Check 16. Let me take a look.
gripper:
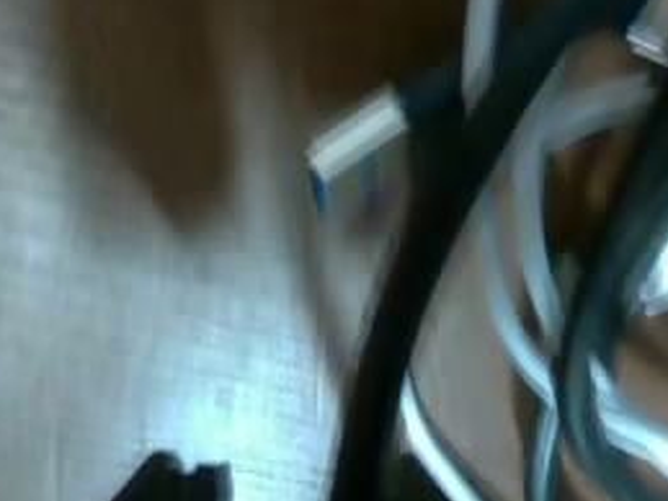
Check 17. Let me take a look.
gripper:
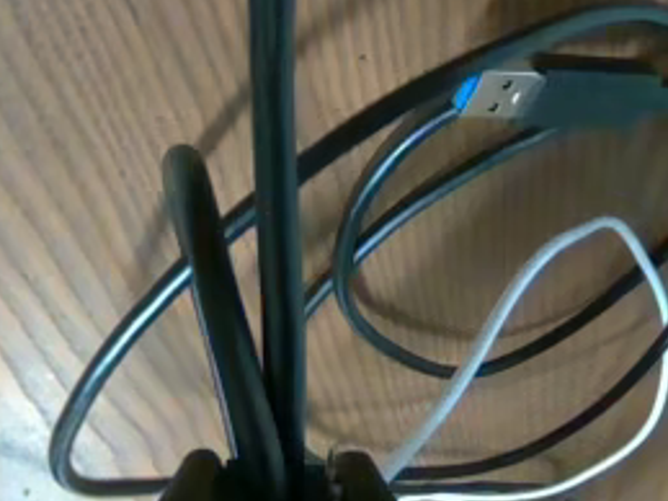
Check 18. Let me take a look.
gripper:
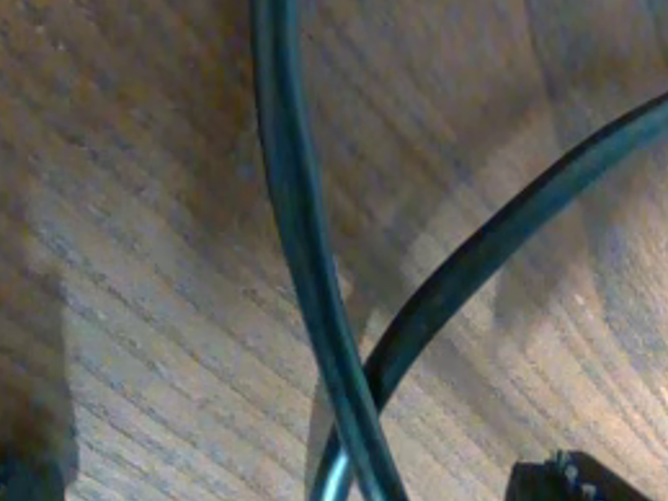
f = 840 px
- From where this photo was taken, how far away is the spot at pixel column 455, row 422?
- Around 0.124 m.
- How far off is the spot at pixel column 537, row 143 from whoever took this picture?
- About 0.105 m.
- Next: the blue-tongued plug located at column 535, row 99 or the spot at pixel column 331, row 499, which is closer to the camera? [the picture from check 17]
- Going with the spot at pixel column 331, row 499.
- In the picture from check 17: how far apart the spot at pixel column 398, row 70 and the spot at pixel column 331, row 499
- About 0.113 m, straight-line.
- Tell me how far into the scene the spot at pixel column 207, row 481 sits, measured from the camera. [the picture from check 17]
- Estimated at 0.084 m.
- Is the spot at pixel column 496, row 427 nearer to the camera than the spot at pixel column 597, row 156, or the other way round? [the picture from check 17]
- The spot at pixel column 597, row 156.
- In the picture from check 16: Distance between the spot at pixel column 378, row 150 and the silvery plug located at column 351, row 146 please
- I'd say 0.004 m.
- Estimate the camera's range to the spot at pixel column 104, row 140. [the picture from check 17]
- It's about 0.168 m away.
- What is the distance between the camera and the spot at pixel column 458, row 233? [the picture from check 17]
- It's roughly 0.232 m from the lens.
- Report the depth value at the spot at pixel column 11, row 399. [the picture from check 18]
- I'd estimate 0.091 m.
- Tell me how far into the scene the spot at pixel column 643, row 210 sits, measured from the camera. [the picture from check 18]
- Around 0.119 m.
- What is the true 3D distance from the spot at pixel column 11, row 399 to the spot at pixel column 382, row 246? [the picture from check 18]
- Looks like 0.046 m.
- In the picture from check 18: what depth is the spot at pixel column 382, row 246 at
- Looks like 0.102 m.
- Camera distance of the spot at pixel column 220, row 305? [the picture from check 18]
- Depth: 0.097 m.
